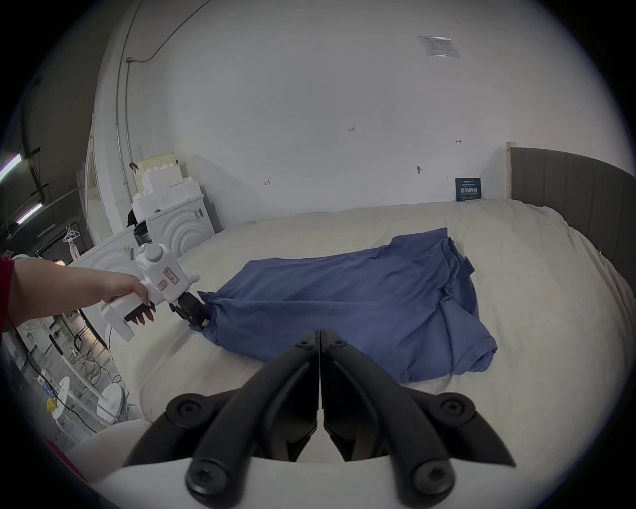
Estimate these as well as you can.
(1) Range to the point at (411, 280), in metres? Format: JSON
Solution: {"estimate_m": 0.343}
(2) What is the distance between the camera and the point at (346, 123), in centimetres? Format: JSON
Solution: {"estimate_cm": 90.2}
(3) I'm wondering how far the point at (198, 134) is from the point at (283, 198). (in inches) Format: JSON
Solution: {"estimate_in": 41.1}
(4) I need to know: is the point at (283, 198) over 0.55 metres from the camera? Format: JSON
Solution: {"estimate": true}
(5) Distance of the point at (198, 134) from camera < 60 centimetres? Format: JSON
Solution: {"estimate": false}
